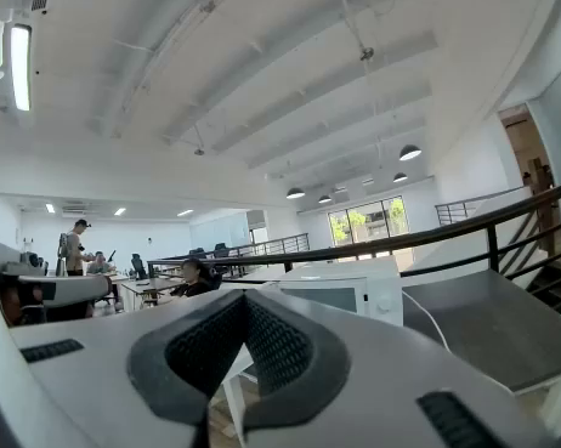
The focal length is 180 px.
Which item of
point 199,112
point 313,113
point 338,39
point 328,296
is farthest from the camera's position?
point 313,113

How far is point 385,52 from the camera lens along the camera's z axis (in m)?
2.488

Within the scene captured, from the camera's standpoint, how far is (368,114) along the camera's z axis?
4308 mm

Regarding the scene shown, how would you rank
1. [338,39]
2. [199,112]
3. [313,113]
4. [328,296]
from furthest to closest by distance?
[313,113]
[199,112]
[338,39]
[328,296]

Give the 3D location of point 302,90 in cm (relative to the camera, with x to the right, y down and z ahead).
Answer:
(58.2, -283.2, 338.4)

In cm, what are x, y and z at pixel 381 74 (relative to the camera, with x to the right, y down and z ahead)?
(233.1, -307.4, 305.3)

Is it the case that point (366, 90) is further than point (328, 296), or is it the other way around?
point (366, 90)

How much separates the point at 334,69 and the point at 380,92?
156.9 cm

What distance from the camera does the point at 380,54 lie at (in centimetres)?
250.3

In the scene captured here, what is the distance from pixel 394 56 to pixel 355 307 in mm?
4357

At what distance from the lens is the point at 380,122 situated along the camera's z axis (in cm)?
470.9

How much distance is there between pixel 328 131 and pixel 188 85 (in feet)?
12.656

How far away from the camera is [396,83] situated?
3315 millimetres

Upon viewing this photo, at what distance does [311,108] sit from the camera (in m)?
4.018

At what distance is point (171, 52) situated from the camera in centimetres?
153.1

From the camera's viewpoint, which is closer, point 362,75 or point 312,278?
point 312,278

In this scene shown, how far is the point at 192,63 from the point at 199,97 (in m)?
0.795

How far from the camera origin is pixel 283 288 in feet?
2.489

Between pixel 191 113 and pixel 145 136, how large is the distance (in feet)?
4.723

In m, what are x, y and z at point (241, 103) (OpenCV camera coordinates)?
(-0.776, -2.574, 3.369)

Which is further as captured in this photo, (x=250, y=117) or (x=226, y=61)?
(x=250, y=117)

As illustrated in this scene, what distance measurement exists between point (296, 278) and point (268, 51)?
318.0 centimetres

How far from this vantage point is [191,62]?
2002mm
